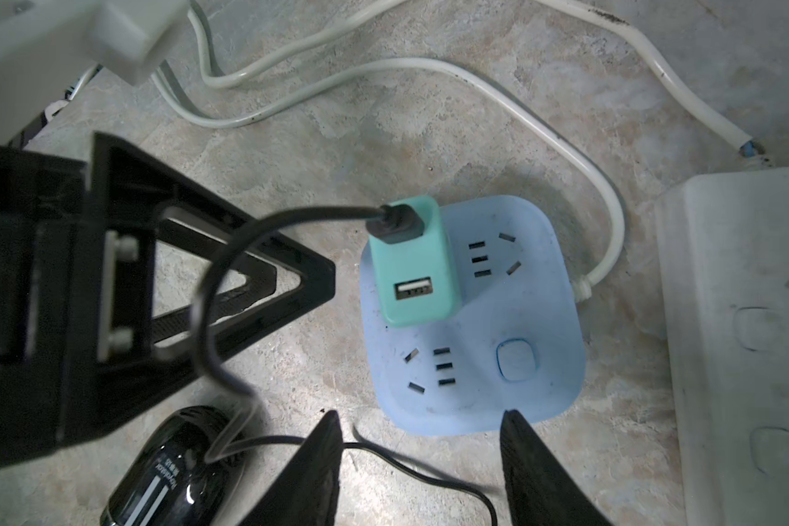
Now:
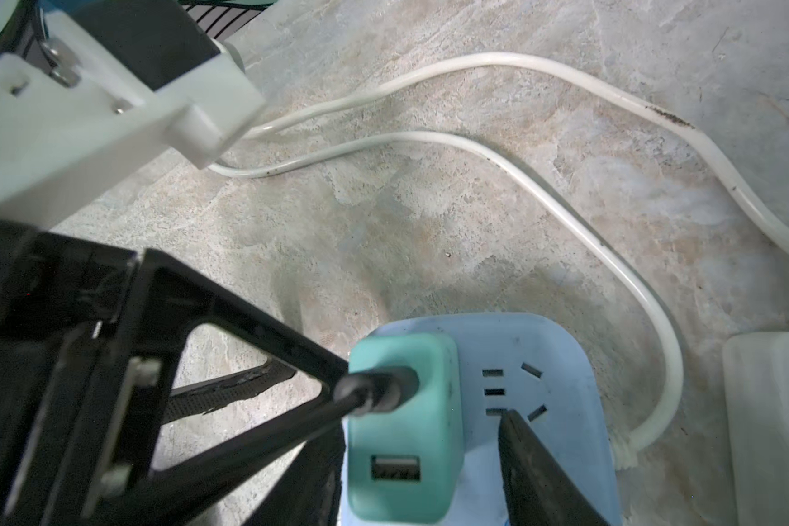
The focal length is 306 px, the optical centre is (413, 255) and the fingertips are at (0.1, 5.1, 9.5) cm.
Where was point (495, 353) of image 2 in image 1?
[477, 229]
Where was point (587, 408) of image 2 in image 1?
[551, 256]
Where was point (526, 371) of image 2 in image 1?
[503, 238]
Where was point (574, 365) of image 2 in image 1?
[540, 226]
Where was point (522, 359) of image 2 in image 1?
[499, 230]
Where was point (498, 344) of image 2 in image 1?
[479, 222]
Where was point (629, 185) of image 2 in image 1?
[579, 85]
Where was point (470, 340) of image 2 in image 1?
[456, 223]
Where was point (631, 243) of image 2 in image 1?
[582, 134]
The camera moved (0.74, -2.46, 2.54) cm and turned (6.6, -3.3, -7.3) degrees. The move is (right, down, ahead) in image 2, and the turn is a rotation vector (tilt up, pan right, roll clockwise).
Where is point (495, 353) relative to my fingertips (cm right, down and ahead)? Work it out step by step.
In image 1: (477, 229)
Lens distortion: small, but non-square pixels can throw off triangulation
Estimated depth ≈ 11.4 cm
Right of the camera ≈ 3.1 cm
Down from the camera ≈ 3.4 cm
Offset = (right, down, depth) − fingertips = (3.1, 3.4, 11.4) − (0.1, 5.1, 9.5) = (3.0, -1.7, 1.9) cm
Between the fingers? no
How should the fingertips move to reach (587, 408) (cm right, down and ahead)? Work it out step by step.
In image 1: (551, 256)
Lens distortion: small, but non-square pixels can throw off triangulation
Estimated depth ≈ 10.5 cm
Right of the camera ≈ 6.0 cm
Down from the camera ≈ 4.9 cm
Offset = (right, down, depth) − fingertips = (6.0, 4.9, 10.5) − (0.1, 5.1, 9.5) = (5.9, -0.2, 1.0) cm
Between the fingers? no
